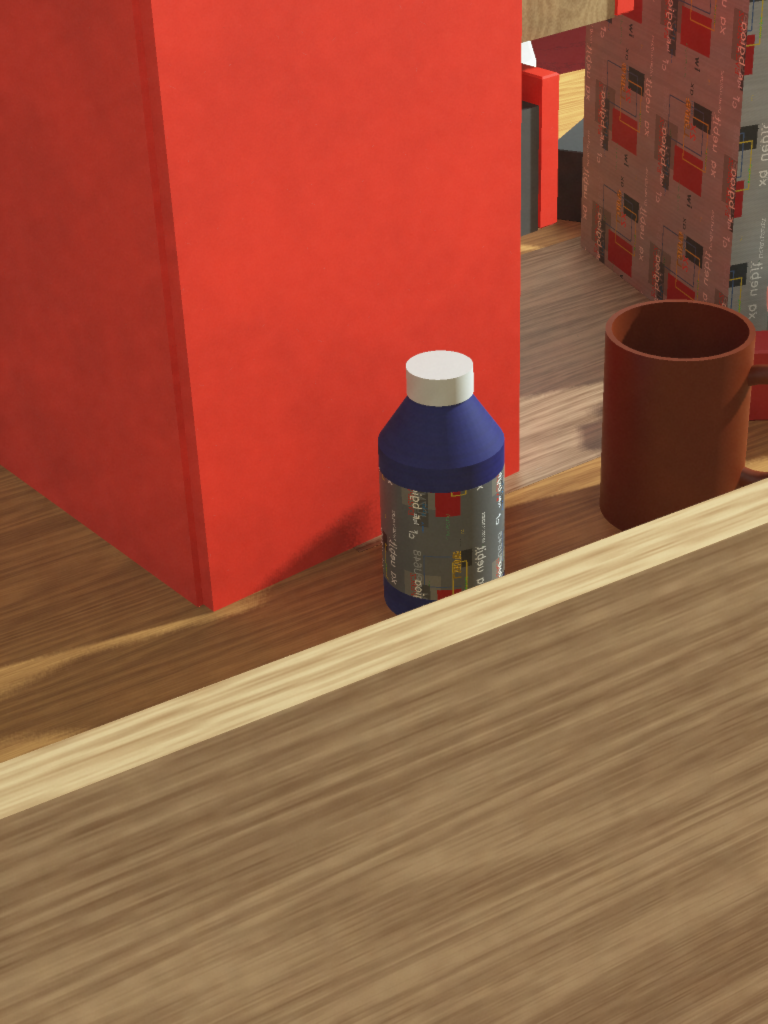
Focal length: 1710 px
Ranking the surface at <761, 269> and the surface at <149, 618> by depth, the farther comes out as the surface at <761, 269>.
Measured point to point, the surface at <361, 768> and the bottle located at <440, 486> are 0.31m apart.
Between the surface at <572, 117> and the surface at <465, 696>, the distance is 1.06m.
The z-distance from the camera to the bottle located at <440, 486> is 0.76m.
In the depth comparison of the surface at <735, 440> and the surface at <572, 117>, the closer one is the surface at <735, 440>.
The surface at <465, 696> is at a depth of 0.47m.
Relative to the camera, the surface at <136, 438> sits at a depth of 0.80m.
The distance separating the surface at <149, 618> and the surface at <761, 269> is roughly 0.44m.
